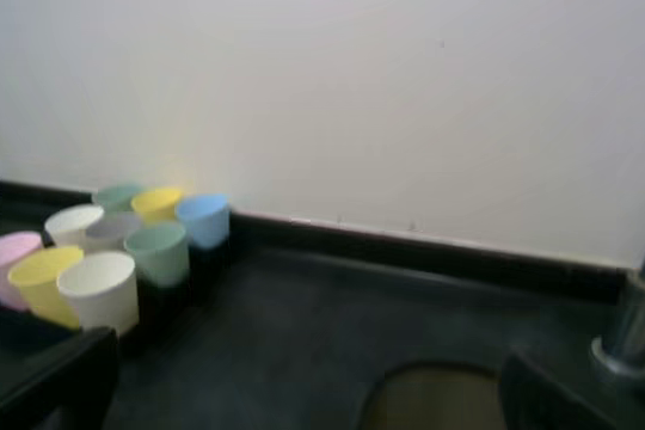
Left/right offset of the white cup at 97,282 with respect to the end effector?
Around 9.6 inches to the left.
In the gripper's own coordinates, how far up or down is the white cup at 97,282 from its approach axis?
The up/down offset of the white cup at 97,282 from the tool axis, in the gripper frame, is 7.7 inches down.
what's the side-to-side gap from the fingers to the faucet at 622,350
It comes to 11.5 inches to the right.
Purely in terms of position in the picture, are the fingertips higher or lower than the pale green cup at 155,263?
The fingertips are lower in the picture.
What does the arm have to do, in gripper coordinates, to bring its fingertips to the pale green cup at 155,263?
Shift 7.4 inches to the left, 7.6 inches down and 12.1 inches forward.
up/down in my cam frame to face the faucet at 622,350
It's down.
